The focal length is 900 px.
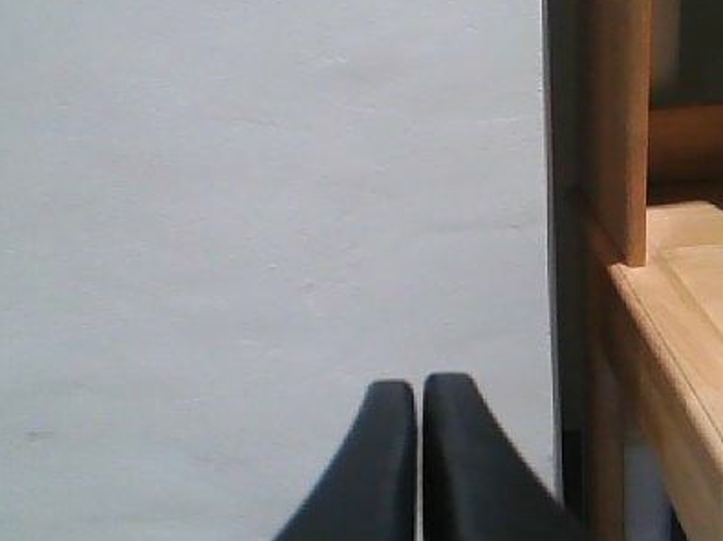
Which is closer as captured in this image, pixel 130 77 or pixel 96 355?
pixel 130 77

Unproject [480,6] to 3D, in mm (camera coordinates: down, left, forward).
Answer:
(-206, -93, 693)

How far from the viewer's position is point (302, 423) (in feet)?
2.791

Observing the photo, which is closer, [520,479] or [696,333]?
[520,479]

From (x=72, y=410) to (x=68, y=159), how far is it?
0.237 m

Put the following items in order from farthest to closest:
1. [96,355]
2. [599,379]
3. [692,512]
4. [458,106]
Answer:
[599,379]
[96,355]
[458,106]
[692,512]

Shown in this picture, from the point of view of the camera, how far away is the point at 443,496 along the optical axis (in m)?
0.095

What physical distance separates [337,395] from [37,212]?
0.304 m

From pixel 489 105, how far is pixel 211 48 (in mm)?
226

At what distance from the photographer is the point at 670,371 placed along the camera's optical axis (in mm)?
603

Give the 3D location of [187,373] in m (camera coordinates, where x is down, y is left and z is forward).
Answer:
(0.092, 0.155, 0.836)

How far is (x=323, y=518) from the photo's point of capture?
0.086 meters

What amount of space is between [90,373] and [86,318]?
0.054m

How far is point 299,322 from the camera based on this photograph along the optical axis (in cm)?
81.1

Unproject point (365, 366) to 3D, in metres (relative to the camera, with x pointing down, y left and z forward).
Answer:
(0.086, -0.004, 0.825)

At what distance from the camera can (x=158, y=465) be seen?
2.868 ft

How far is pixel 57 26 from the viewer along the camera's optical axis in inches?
28.31

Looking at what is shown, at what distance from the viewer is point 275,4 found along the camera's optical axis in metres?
0.704

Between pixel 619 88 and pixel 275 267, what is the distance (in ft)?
1.080

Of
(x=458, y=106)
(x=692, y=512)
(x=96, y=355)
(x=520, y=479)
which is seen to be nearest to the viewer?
(x=520, y=479)

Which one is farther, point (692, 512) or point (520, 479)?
point (692, 512)

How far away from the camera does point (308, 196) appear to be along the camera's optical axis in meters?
0.765

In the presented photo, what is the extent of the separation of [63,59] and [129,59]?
0.052 meters
